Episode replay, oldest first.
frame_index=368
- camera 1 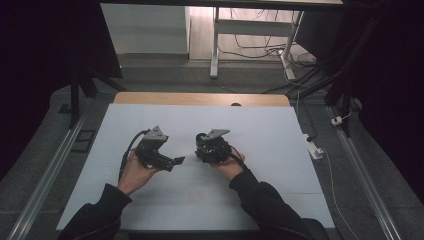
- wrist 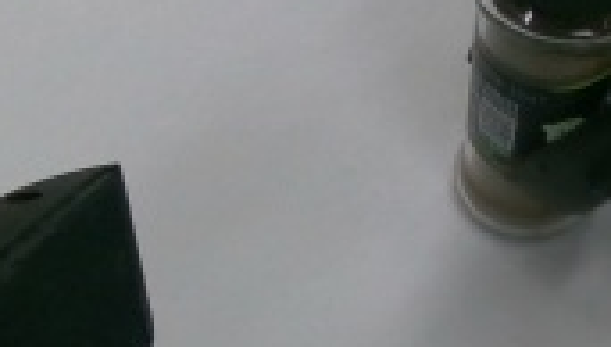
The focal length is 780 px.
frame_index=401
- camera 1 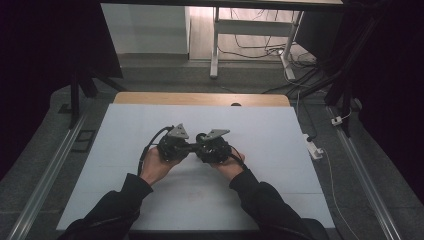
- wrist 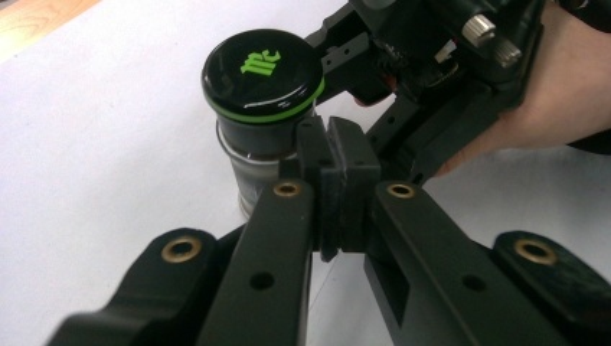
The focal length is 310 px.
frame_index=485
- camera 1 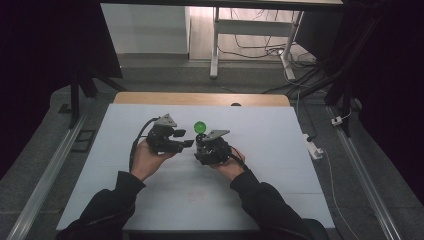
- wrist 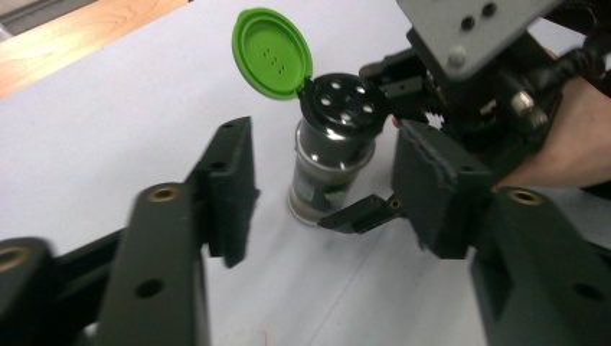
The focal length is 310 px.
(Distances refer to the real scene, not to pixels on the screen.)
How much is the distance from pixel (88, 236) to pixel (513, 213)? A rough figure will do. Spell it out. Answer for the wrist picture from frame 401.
two hundred sixty-three millimetres
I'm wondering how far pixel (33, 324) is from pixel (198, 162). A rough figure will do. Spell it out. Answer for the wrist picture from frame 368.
one hundred seventy millimetres
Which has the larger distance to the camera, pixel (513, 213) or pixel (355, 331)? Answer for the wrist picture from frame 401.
pixel (513, 213)
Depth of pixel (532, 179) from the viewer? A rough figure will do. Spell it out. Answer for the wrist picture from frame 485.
one hundred sixty-two millimetres
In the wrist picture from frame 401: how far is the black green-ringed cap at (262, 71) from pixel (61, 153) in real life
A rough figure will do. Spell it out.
one hundred eighty-three millimetres
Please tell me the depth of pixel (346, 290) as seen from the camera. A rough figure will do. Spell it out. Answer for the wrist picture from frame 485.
one hundred ninety-nine millimetres
